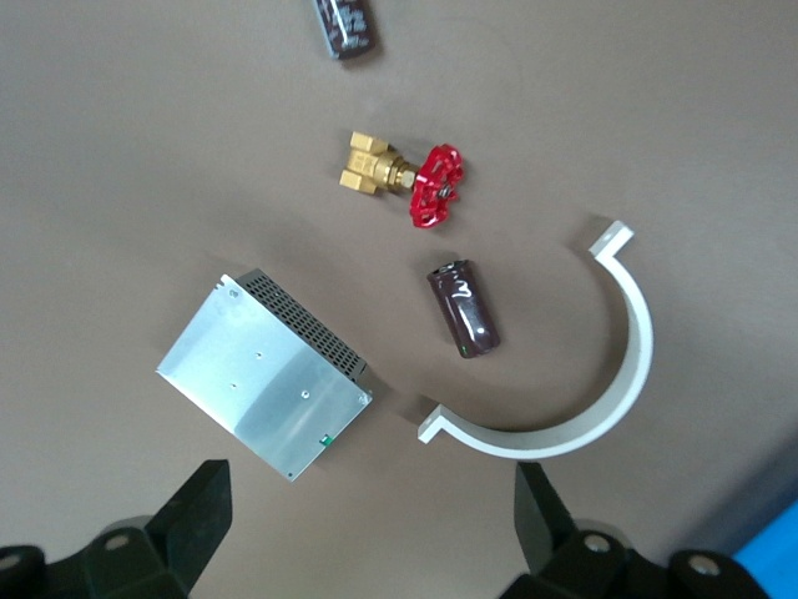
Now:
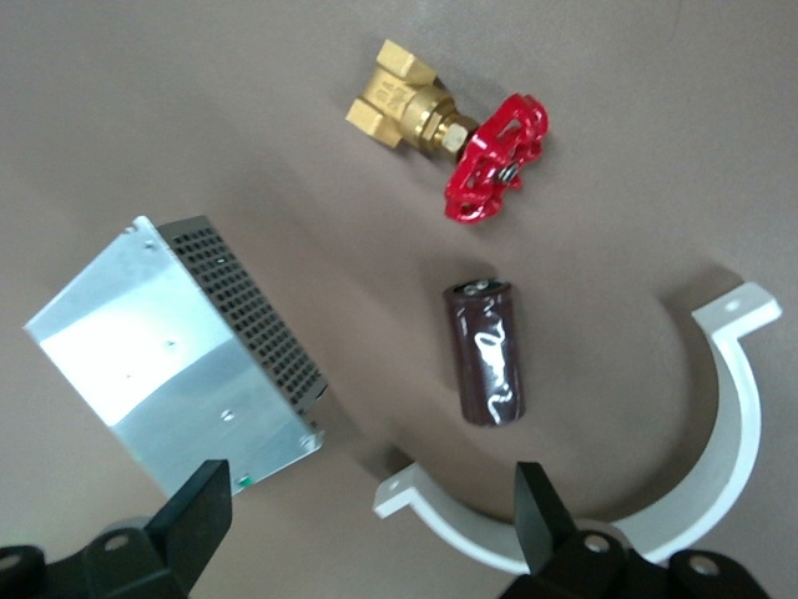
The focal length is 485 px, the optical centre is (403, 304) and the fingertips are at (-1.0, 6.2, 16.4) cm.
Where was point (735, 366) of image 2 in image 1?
[617, 273]
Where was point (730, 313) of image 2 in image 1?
[606, 242]
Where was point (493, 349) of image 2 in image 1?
[467, 303]
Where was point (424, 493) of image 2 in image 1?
[451, 420]
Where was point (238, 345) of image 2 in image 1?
[303, 343]
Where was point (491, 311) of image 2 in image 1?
[459, 278]
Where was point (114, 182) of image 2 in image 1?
[193, 261]
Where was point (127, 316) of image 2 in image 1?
[226, 344]
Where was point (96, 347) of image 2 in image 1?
[208, 372]
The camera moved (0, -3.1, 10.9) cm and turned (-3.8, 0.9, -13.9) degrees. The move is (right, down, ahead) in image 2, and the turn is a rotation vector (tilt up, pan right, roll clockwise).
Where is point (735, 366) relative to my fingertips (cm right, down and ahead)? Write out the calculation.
In image 1: (617, 273)
Lens distortion: small
Corrected for the turn = (617, 273) rotated by (3.8, -0.9, 13.9) degrees = (614, 293)
Disparity in x = 614 - 735 = -121 px
Pixels from centre = 614 - 403 = 211 px
Depth = (focal length × move right - pixels from centre × move ahead) / disparity = (485 × 0 - 211 × 10.9) / (-121) = (0 - 2299.9) / (-121) = -2299.9 / (-121) = 19.0 cm
Right of the camera ≈ 13.2 cm
Down from the camera ≈ 2.4 cm
From the fingertips = (right, down, depth) - fingertips = (13.2, 2.4, 19.0) - (-1.0, 6.2, 16.4) = (14.2, -3.8, 2.6) cm
If I closed now, would that point be between the fingertips? no
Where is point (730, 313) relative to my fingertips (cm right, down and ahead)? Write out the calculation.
In image 1: (606, 242)
Lens distortion: small
Corrected for the turn = (606, 242) rotated by (3.8, -0.9, 13.9) degrees = (611, 260)
Disparity in x = 611 - 730 = -119 px
Pixels from centre = 611 - 403 = 208 px
Depth = (focal length × move right - pixels from centre × move ahead) / disparity = (485 × 0 - 208 × 10.9) / (-119) = (0 - 2267.2) / (-119) = -2267.2 / (-119) = 19.1 cm
Right of the camera = (x - centre x) × depth / focal length = (730 - 403) × 19.1 / 485 = 12.9 cm
Down from the camera = (y - centre y) × depth / focal length = (313 - 304) × 19.1 / 485 = 0.4 cm
From the fingertips = (right, down, depth) - fingertips = (12.9, 0.4, 19.1) - (-1.0, 6.2, 16.4) = (13.9, -5.8, 2.7) cm
If I closed now, would that point be between the fingertips? no
